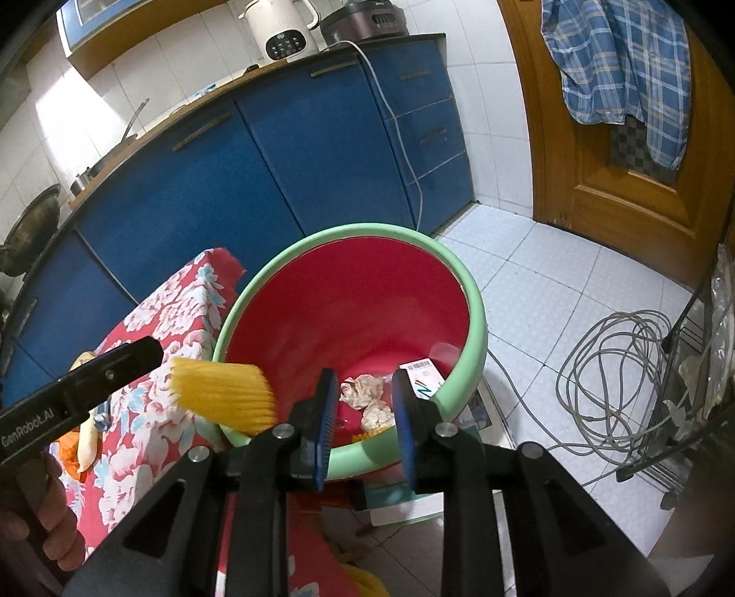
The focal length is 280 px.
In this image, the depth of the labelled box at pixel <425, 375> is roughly 14.8 inches.
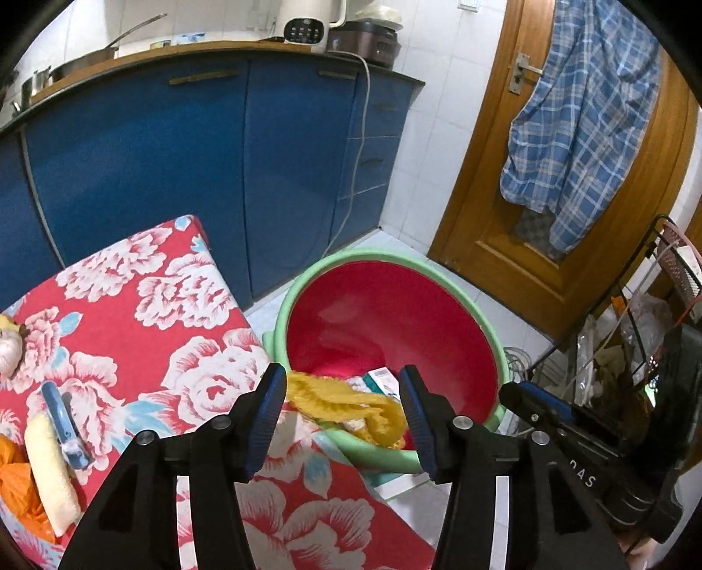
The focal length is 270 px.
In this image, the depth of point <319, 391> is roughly 6.8 inches.
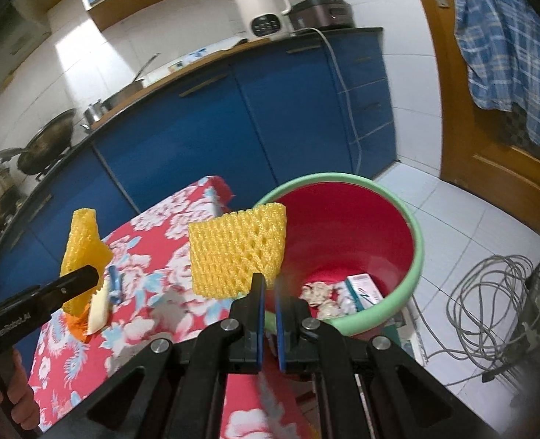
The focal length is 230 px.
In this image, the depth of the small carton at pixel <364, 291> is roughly 15.1 inches.
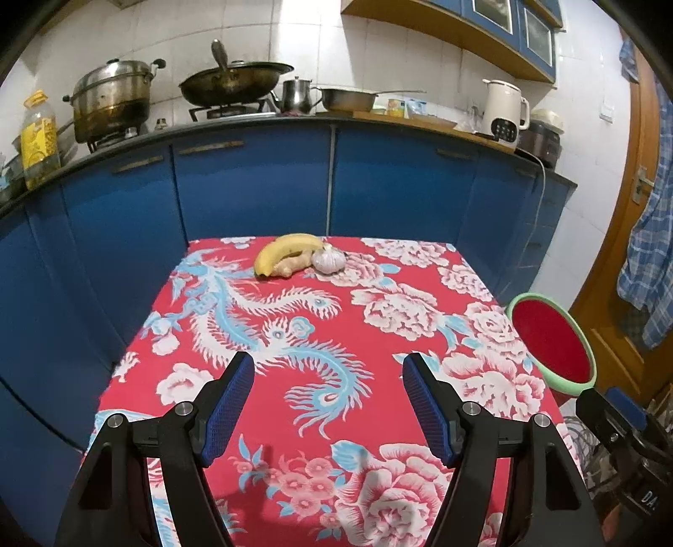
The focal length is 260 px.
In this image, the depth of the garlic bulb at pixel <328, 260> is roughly 16.0 inches.
